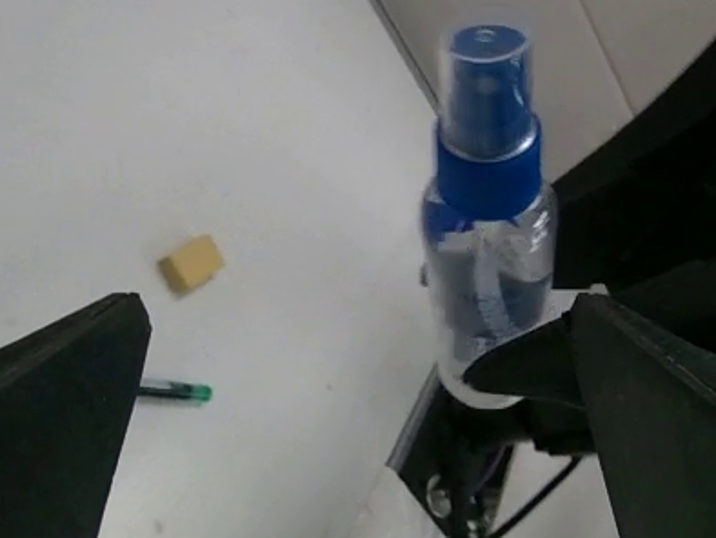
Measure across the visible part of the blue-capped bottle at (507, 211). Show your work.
Real span ≈ 2.9 cm
Edge pixels: (422, 211), (555, 211)
Span in the image = 555 - 422 = 133 px
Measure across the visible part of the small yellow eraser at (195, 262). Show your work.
Real span ≈ 3.4 cm
Edge pixels: (168, 281), (217, 248)
Span in the image = sqrt((217 - 168)^2 + (281 - 248)^2) = 59 px
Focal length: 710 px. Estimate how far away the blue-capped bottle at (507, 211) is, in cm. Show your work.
Depth = focal length * real span / span in the image = 710 * 2.9 / 133 = 15.5 cm
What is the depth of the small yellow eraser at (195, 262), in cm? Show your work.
Depth = focal length * real span / span in the image = 710 * 3.4 / 59 = 40.9 cm
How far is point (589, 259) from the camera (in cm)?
22.7
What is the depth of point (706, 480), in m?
0.088
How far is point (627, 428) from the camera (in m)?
0.116
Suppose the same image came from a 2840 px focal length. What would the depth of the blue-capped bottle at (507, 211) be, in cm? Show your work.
Depth = focal length * real span / span in the image = 2840 * 2.9 / 133 = 61.9 cm
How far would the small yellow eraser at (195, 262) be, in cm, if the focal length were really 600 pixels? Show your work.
Depth = focal length * real span / span in the image = 600 * 3.4 / 59 = 34.6 cm
